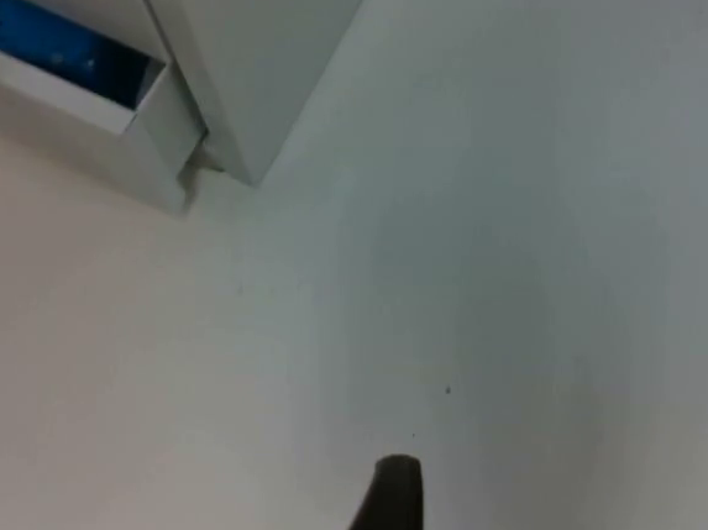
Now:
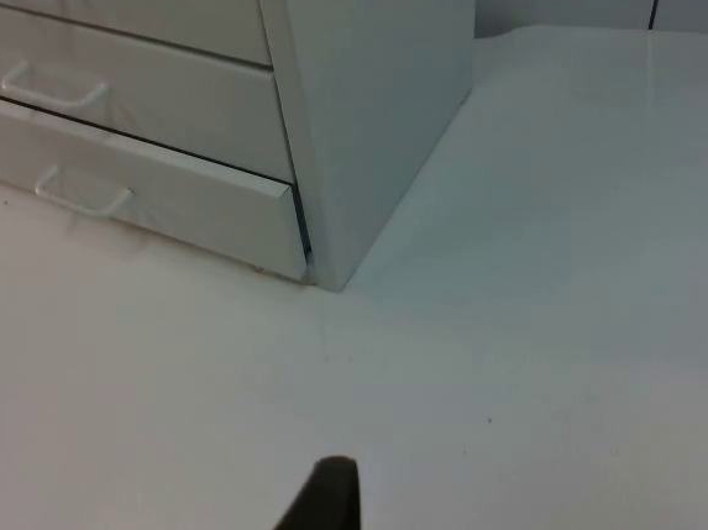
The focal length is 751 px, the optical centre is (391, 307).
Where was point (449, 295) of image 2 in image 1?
[403, 197]
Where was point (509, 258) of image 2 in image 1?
[487, 141]
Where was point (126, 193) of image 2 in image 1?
out of view
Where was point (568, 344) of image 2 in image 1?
[552, 280]
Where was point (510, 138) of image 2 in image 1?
out of view
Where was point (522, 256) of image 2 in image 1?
[504, 137]
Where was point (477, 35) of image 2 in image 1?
out of view
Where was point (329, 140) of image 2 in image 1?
[223, 7]
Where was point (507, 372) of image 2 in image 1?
[471, 320]
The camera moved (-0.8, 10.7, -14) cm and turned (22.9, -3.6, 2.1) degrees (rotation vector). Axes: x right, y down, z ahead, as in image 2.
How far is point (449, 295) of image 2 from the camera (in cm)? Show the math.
Same point in image 1: (403, 197)
Lens distortion: small
With the camera's turn undone = (403, 197) rotated by (-22.9, 3.6, -2.1) degrees = (453, 501)
Parallax in y = 501 - 295 = 206 px
Pixels from centre = 501 - 307 = 194 px
Depth = (focal length * move down - pixels from centre * move ahead) / parallax = (751 * 10.7 - 194 * (-14)) / 206 = (8035.7 - (-2716)) / 206 = 10751.7 / 206 = 52.2 cm
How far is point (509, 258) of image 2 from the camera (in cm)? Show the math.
Same point in image 1: (487, 141)
Lens distortion: small
With the camera's turn undone = (487, 141) rotated by (-22.9, 3.6, -2.1) degrees = (534, 441)
Parallax in y = 441 - 258 = 183 px
Pixels from centre = 441 - 307 = 134 px
Depth = (focal length * move down - pixels from centre * move ahead) / parallax = (751 * 10.7 - 134 * (-14)) / 183 = (8035.7 - (-1876)) / 183 = 9911.7 / 183 = 54.2 cm
